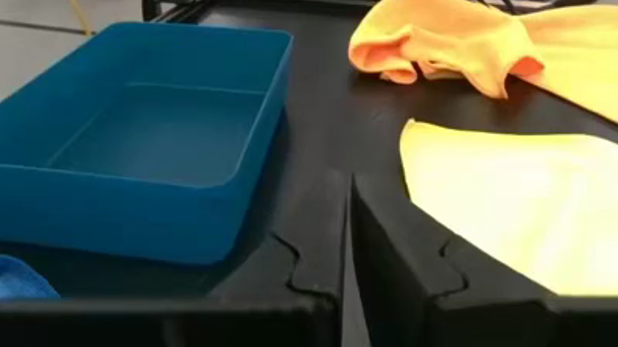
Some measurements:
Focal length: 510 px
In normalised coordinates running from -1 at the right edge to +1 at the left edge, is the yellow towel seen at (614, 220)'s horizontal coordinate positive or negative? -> negative
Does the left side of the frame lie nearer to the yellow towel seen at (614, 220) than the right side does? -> no
